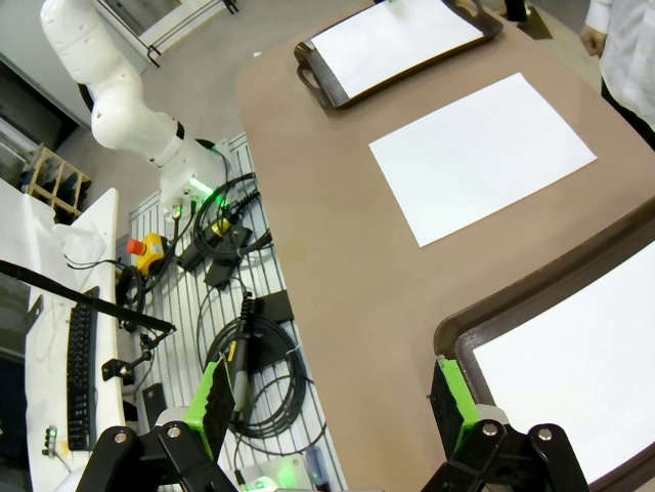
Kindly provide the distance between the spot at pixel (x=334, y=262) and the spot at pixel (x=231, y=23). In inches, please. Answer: 143.1
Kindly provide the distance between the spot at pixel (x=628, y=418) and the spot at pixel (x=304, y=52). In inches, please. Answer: 34.7
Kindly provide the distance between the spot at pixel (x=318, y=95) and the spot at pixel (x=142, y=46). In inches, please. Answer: 162.7
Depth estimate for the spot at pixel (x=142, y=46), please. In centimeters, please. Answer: 346.1
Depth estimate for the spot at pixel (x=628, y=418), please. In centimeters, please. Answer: 28.4
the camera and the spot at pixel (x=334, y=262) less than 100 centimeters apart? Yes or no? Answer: yes
